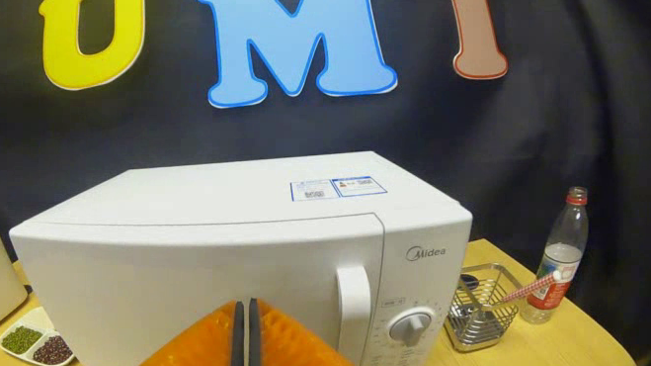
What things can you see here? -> A microwave, a bottle, a wire basket, a divided dish, colourful wall letters and a table.
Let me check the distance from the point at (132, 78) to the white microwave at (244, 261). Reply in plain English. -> Estimated: 534 millimetres.
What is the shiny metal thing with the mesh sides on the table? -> A small wire basket.
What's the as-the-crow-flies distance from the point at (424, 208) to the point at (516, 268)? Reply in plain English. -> They're about 426 millimetres apart.
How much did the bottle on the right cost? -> I can't tell the bottle's price from the photo.
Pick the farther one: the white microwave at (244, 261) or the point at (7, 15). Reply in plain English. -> That's the point at (7, 15).
